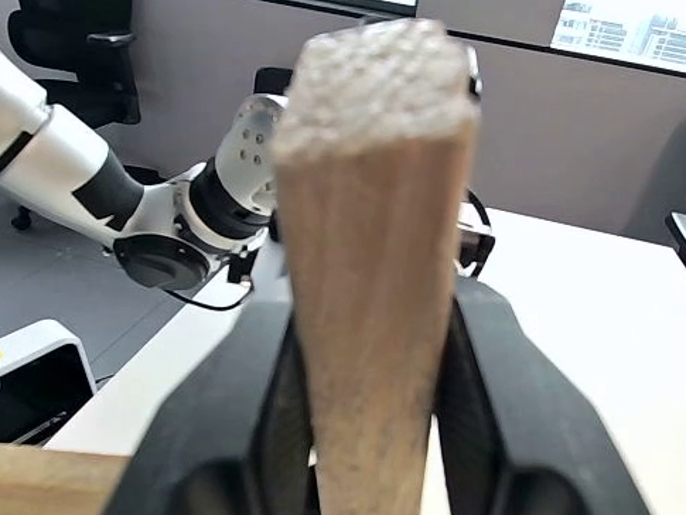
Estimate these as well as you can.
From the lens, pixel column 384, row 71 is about 67 mm away.
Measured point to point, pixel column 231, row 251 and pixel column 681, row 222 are 1153 mm apart.
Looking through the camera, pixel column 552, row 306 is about 578 mm away.
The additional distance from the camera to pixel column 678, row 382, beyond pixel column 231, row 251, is 128 mm.
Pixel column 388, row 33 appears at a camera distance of 76 mm.
